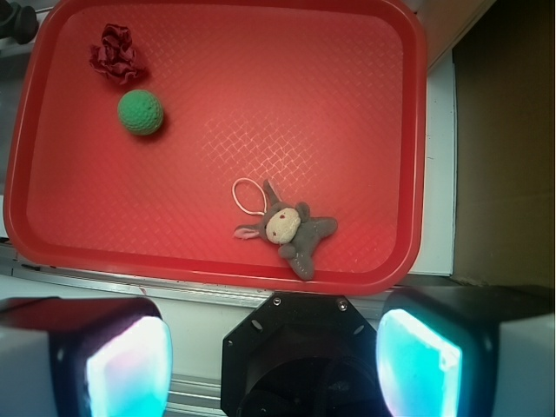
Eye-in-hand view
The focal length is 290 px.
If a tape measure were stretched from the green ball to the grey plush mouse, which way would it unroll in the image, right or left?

right

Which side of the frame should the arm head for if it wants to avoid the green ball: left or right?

right

